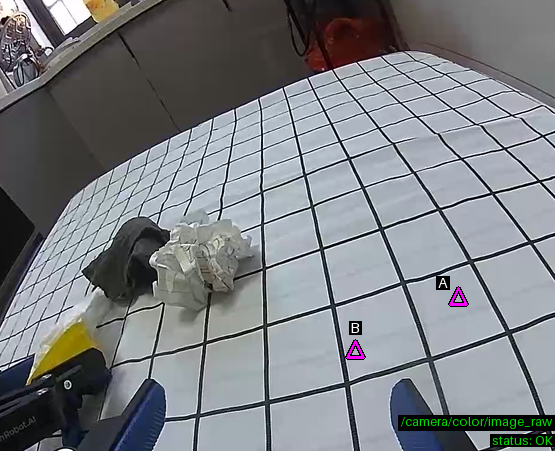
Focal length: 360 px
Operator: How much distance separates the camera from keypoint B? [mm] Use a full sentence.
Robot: The camera sees keypoint B at a depth of 158 mm.
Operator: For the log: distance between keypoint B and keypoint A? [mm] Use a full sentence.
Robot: The real-world distance between keypoint B and keypoint A is approximately 58 mm.
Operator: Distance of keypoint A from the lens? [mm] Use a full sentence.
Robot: The image puts keypoint A at a depth of 156 mm.
